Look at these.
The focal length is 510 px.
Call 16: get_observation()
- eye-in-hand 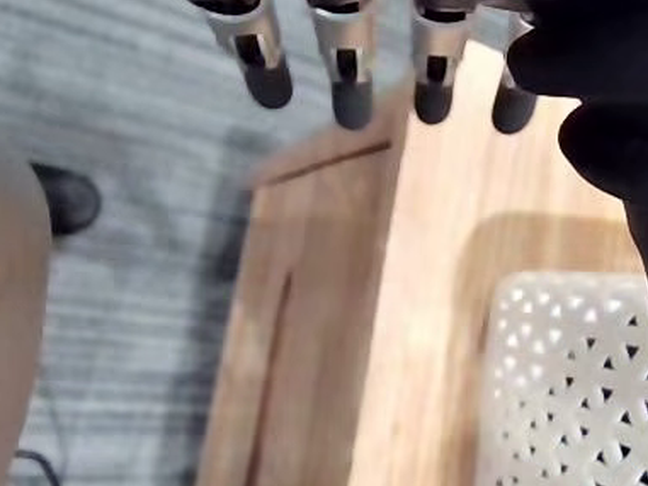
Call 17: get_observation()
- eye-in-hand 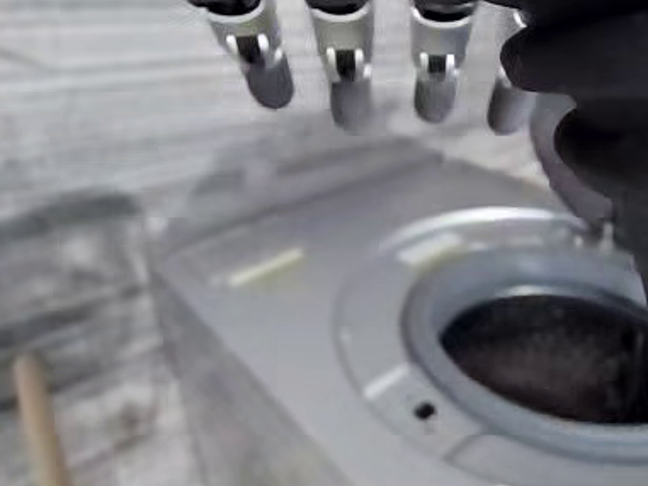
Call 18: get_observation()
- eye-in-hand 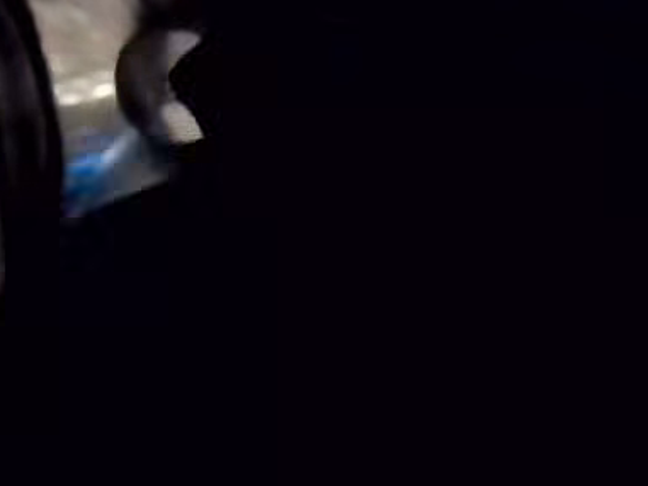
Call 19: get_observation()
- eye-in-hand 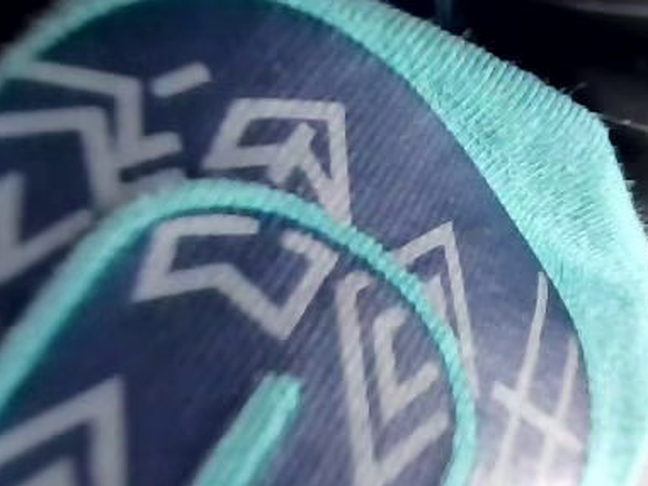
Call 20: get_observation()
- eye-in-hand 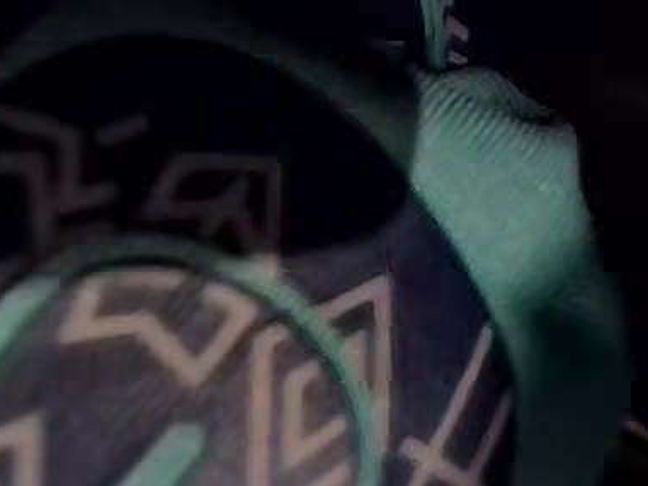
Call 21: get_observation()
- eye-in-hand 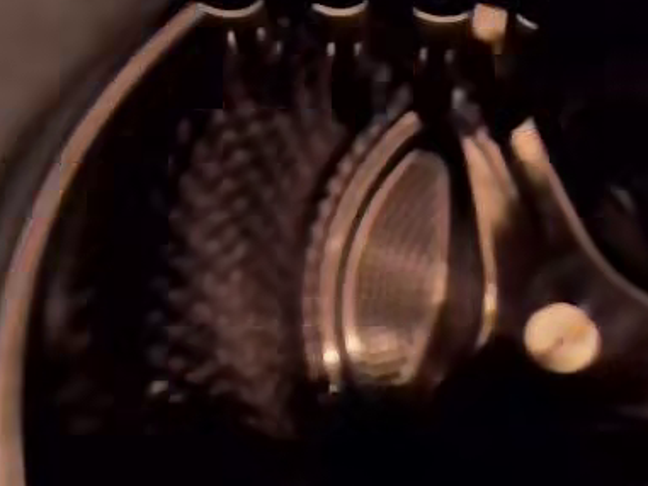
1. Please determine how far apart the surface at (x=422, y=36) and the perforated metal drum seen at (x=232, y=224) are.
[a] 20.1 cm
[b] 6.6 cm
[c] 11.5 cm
b
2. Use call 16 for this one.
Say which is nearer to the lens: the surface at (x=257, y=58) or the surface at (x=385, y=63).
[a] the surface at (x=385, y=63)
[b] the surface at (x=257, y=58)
b
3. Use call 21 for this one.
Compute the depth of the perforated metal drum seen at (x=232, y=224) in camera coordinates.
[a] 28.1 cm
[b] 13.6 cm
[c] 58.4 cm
b
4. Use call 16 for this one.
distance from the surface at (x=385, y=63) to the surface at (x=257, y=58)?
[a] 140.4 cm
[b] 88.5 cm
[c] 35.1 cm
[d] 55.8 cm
d
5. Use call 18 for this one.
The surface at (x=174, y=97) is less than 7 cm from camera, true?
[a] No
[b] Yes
a
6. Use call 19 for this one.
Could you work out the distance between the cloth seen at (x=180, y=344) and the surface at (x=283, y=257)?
1.1 cm
